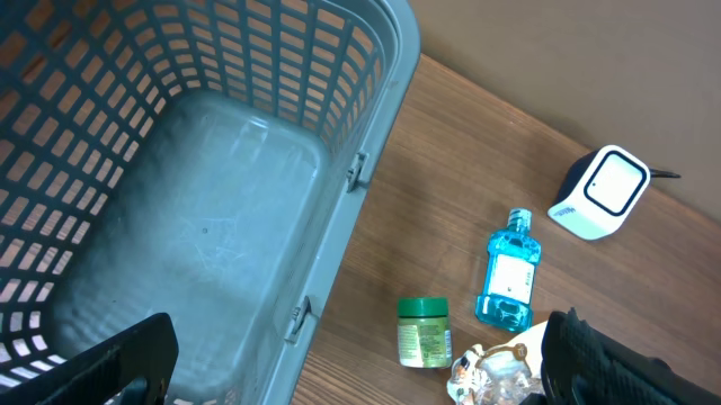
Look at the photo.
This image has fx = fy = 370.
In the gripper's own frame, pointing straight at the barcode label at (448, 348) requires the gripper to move down.
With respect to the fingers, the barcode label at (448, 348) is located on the right.
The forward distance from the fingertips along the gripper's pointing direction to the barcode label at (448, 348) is 250 millimeters.
